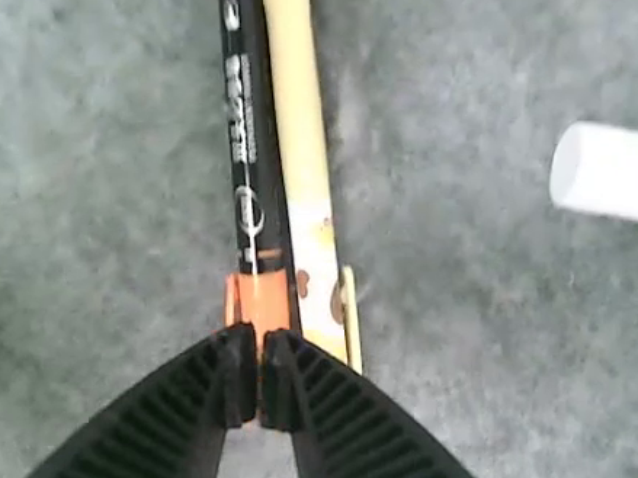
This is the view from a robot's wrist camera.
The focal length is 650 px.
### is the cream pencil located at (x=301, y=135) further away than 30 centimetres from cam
no

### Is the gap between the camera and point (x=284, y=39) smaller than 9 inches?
yes

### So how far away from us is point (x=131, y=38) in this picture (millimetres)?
163 millimetres

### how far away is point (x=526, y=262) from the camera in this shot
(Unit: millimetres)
171 millimetres

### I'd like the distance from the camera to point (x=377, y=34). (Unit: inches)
6 inches

